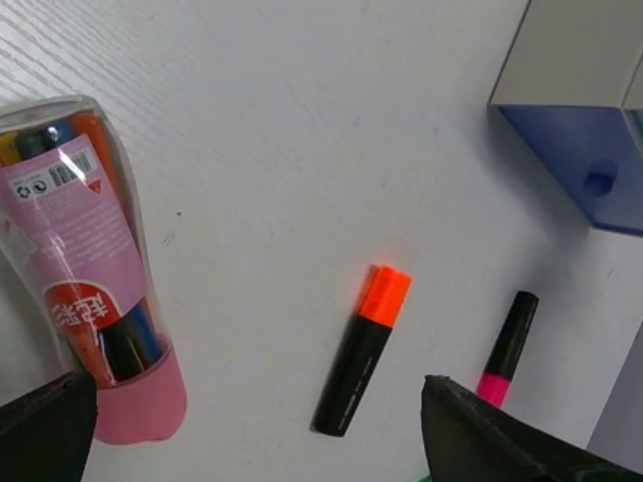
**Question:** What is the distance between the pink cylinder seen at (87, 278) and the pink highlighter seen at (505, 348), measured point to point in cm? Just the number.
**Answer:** 37.3

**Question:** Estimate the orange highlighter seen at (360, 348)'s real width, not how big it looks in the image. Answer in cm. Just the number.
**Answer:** 2.4

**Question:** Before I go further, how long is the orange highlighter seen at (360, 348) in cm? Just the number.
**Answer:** 10.5

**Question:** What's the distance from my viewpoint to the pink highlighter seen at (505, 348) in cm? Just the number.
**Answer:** 46.7

